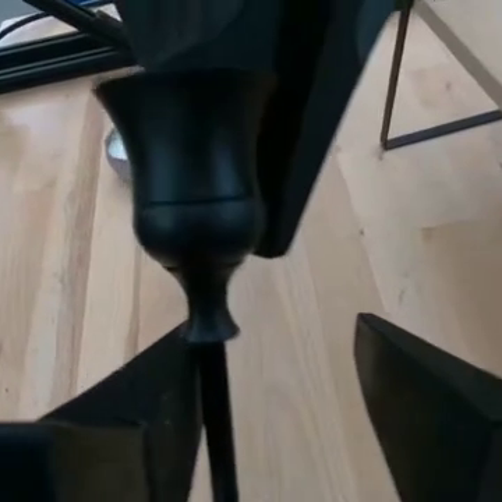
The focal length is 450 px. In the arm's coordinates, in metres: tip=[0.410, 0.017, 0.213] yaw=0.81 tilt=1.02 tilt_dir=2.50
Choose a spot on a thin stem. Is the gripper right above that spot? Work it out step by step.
Thin stem: pixel (211, 405)
Where the gripper would land: (280, 328)
Offset right in the picture ≈ -0.013 m
Offset up in the picture ≈ -0.021 m
Picture right, in the arm's axes = (cos(yaw), sin(yaw)) = (cos(0.81), sin(0.81)) = (0.689, 0.724)
Picture up, in the arm's axes = (-sin(yaw), cos(yaw)) = (-0.724, 0.689)
Move = offset right × picture right + offset up × picture up = -0.013 × (0.689, 0.724) + (-0.021) × (-0.724, 0.689) = (0.006, -0.024) m
Target = tip + move = (0.410, 0.017) + (0.006, -0.024) = (0.416, -0.007) m
Length of the move = √(0.006² + (-0.024)²) = 0.025 m
Lined up (within 0.02 m)? 0.025 ≥ 0.02, so no
